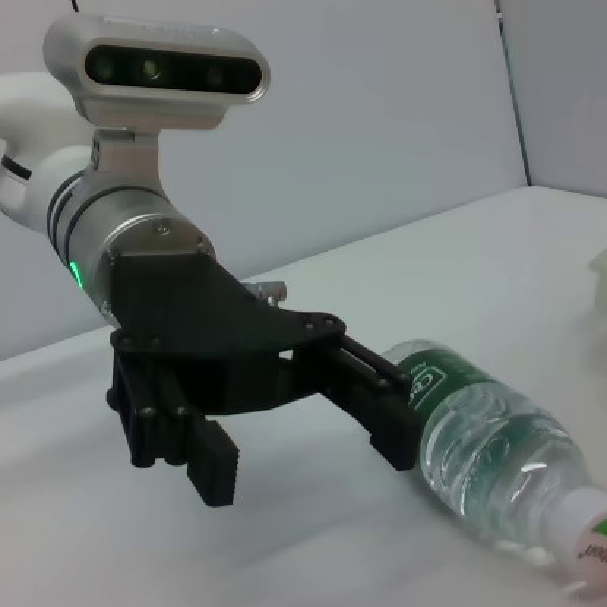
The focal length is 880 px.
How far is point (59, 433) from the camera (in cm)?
63.8
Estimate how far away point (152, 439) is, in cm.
28.6
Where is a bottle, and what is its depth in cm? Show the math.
Position in the image: (498, 458)
Opposite edges: (457, 513), (552, 418)
Apparent size = sqrt((552 - 457)^2 + (513 - 418)^2) = 134 px
True size ≈ 6.0 cm
Distance from the camera = focal length * true size / apparent size = 880 * 6.0 / 134 = 39.4 cm
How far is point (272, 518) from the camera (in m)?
0.458
